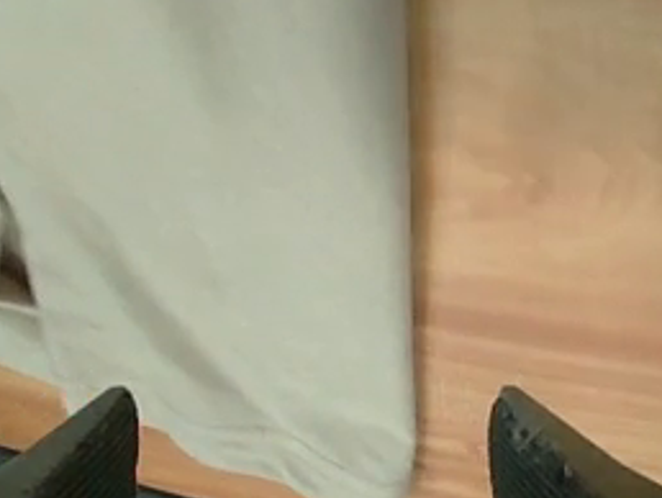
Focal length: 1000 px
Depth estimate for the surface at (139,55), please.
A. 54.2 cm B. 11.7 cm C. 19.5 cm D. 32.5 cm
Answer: C. 19.5 cm
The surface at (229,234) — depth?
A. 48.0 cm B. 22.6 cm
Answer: B. 22.6 cm
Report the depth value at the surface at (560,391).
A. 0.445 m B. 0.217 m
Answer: B. 0.217 m
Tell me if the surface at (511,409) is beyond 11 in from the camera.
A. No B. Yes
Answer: A. No
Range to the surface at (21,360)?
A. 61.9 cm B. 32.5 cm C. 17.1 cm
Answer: B. 32.5 cm
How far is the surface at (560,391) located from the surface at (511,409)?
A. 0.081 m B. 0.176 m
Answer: A. 0.081 m
